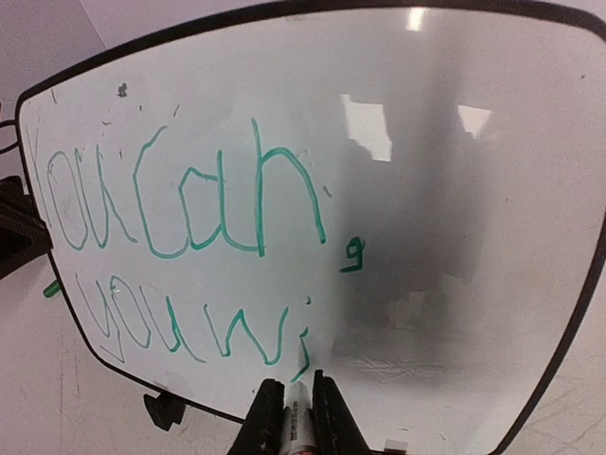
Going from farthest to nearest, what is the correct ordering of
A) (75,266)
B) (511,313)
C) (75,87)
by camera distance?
(75,266), (75,87), (511,313)

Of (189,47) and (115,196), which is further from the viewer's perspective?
(115,196)

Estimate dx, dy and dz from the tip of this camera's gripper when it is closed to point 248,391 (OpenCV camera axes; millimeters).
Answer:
(-28, 36, 65)

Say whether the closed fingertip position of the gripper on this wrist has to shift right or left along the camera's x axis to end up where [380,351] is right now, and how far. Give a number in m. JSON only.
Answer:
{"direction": "right", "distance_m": 0.031}

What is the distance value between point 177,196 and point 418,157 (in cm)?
8.9

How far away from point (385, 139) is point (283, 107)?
3.2 cm

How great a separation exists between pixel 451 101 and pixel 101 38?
75.8 cm

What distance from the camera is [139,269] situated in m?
0.150

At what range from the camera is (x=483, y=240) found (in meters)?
0.089

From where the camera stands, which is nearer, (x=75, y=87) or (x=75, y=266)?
(x=75, y=87)

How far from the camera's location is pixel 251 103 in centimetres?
9.8

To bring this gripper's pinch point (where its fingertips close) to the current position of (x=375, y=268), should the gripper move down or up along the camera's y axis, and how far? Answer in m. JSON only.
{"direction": "up", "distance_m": 0.038}

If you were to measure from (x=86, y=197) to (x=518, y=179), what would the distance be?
0.609 feet

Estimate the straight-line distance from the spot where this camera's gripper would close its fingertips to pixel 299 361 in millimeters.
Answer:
43

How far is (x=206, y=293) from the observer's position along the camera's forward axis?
139 mm

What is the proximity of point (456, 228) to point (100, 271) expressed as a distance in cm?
18.1

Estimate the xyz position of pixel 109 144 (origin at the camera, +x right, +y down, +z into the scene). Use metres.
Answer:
(-0.083, -0.038, 0.126)

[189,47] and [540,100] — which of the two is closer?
[540,100]

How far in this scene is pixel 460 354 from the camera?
107 millimetres

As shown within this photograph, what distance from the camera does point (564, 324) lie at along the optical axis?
0.289 feet

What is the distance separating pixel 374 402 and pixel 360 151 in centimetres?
11.0

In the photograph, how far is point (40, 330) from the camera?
0.901 ft

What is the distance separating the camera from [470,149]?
81mm

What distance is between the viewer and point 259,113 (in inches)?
3.88

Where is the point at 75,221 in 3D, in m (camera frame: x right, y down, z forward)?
(-0.126, -0.004, 0.157)

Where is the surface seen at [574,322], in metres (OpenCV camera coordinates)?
(0.102, 0.034, 0.086)

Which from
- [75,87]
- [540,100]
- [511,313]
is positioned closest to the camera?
[540,100]
